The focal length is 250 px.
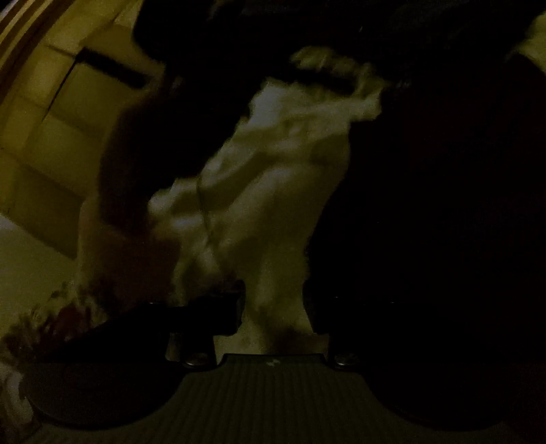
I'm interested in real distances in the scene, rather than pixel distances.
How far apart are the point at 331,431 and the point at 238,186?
0.275 metres

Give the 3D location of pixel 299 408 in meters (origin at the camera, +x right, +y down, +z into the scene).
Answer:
(0.006, 0.037, 0.043)

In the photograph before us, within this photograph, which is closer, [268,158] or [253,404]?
[253,404]

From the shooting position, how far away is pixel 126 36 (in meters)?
1.097

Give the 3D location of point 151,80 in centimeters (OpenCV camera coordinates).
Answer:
(-73.9, -90.3, 124.9)

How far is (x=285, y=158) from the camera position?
275 millimetres

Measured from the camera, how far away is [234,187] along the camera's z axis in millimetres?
294

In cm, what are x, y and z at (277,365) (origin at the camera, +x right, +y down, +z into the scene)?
(0.1, 3.5, 5.8)

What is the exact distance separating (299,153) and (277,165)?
27 mm

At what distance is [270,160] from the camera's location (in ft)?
0.933

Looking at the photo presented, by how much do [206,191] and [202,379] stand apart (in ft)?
0.899

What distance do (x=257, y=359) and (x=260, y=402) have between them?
16 mm

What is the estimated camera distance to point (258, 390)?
4.9 cm

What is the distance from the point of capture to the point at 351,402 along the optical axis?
0.043 m

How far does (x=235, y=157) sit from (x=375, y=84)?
0.241 m

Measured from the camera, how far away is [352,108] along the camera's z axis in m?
0.301

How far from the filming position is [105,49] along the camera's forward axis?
108.4cm

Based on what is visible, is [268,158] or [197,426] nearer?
[197,426]

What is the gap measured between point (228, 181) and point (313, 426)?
0.925 feet

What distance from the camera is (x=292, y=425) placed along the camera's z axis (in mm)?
38
